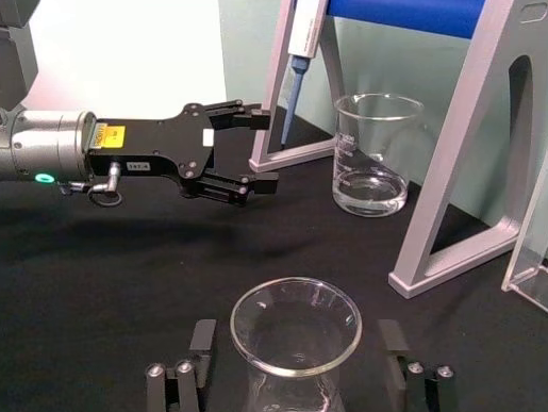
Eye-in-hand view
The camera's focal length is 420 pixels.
closer one (the hanging pipette at [306, 9], point [418, 229]) ... point [418, 229]
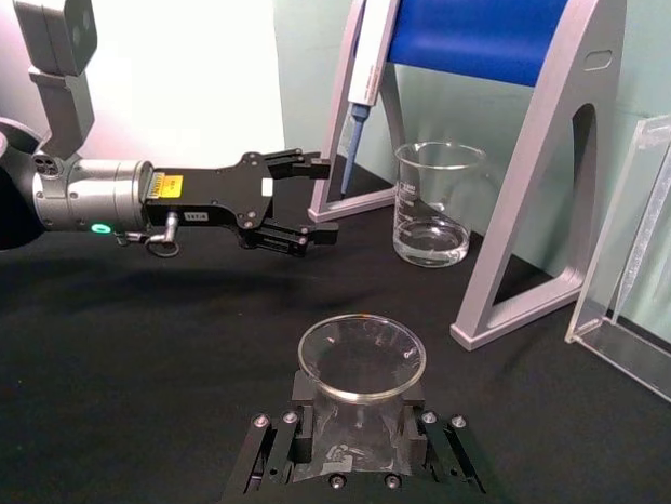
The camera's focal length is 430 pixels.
closer one (point [373, 18], point [233, 172]) ... point [233, 172]
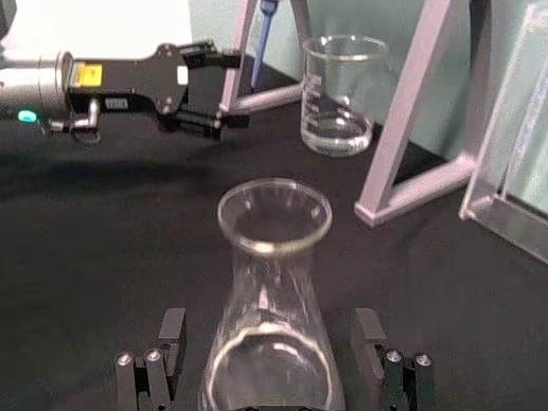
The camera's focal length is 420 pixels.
closer one (point [338, 76], point [533, 52]) ... point [533, 52]
